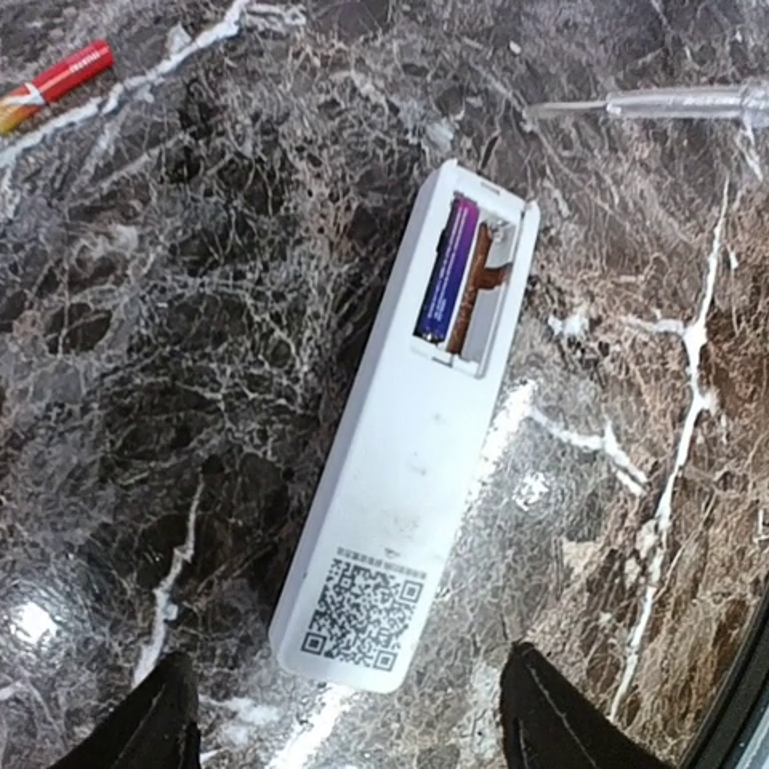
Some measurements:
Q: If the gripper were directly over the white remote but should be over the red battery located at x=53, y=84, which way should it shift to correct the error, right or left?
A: left
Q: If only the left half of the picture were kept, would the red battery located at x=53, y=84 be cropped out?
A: no
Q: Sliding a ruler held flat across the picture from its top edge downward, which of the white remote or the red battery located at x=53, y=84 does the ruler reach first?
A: the red battery
